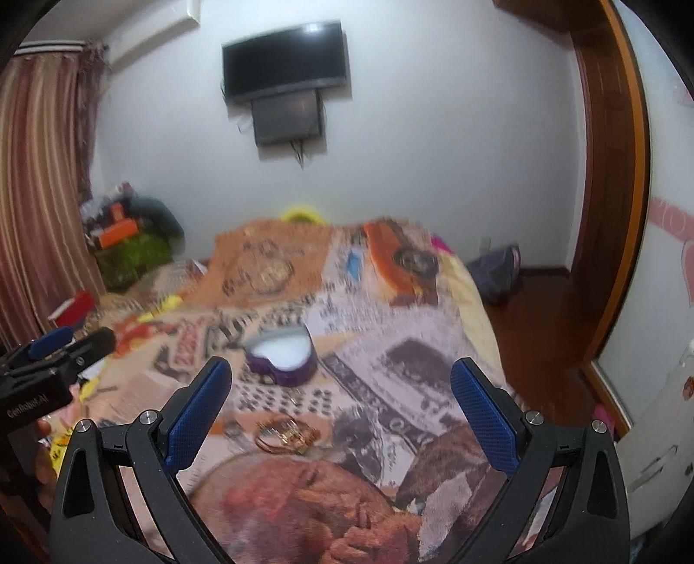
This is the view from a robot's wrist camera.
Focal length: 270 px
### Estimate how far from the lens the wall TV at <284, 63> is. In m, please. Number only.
1.082

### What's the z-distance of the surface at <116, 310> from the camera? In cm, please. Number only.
81.8

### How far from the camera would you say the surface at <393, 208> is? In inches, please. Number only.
60.9

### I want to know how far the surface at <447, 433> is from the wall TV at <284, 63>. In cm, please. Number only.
168.8

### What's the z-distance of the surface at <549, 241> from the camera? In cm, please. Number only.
153.0

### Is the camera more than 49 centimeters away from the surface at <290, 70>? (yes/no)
yes

